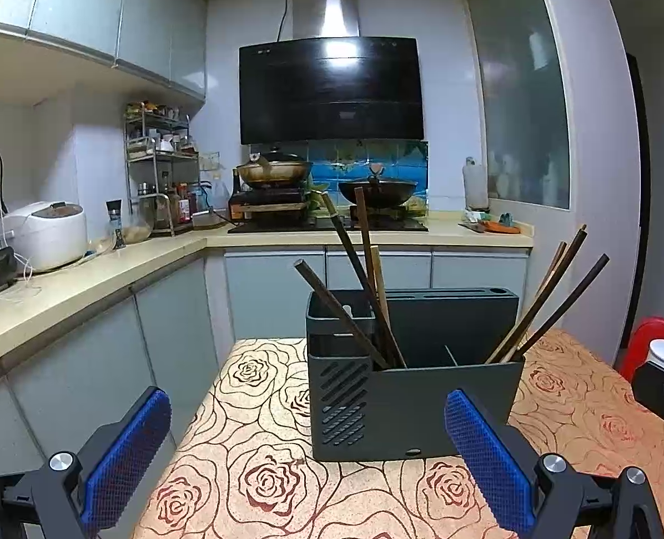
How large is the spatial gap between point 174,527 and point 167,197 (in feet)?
4.154

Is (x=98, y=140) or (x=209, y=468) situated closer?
(x=209, y=468)

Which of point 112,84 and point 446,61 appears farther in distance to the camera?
point 446,61

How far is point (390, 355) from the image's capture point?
12.30 inches

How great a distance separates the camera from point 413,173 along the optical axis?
1616mm

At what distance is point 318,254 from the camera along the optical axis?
3.844ft

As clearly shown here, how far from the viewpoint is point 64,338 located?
19.96 inches

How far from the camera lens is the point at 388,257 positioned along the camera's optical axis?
115.7 cm

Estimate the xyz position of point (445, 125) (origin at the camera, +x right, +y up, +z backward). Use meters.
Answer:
(0.573, 0.724, -1.544)

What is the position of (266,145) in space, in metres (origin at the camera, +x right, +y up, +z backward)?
(-0.312, 0.613, -1.584)

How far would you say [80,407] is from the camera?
521 millimetres

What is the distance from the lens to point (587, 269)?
835 mm

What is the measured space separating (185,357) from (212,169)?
1045mm

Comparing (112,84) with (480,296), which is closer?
(480,296)

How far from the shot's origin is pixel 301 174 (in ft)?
4.460

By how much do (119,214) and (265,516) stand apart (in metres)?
1.183

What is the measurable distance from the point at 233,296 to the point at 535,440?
1.107m
